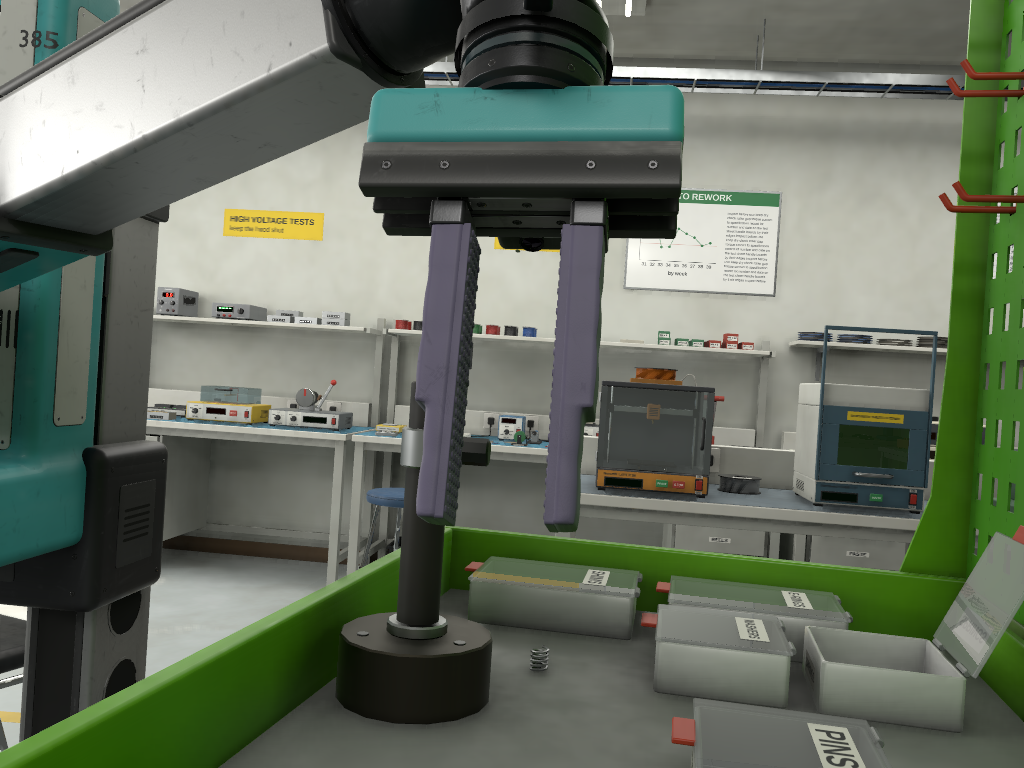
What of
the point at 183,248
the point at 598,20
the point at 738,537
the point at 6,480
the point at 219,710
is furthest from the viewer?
the point at 183,248

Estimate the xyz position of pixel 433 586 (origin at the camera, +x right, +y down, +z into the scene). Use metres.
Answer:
(-0.050, 0.130, 0.569)

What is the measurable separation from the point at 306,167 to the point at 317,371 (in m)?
1.182

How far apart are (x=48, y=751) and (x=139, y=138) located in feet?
1.048

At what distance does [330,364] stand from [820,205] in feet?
9.410

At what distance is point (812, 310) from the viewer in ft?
15.807

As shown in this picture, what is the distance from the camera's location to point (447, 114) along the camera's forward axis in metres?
0.361

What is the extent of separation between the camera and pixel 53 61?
0.586 meters

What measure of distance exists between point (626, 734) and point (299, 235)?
16.046ft

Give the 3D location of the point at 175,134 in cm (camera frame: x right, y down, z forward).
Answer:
(-18.5, -13.7, 48.7)

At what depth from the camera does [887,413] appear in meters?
2.619

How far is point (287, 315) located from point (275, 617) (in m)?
4.585

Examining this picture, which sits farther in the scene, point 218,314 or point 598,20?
point 218,314

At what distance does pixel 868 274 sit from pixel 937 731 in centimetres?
459.7

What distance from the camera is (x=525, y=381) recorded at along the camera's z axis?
4987mm

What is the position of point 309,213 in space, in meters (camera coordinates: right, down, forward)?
(-1.170, -0.985, 5.122)

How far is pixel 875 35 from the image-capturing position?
4422mm

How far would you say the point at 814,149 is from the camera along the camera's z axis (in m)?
4.819

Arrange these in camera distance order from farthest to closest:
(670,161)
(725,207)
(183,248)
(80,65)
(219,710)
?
(183,248) → (725,207) → (80,65) → (219,710) → (670,161)

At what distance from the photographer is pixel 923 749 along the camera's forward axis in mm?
542

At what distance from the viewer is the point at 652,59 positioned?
16.122ft

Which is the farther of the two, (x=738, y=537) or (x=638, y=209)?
(x=738, y=537)

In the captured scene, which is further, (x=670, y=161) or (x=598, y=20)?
(x=598, y=20)
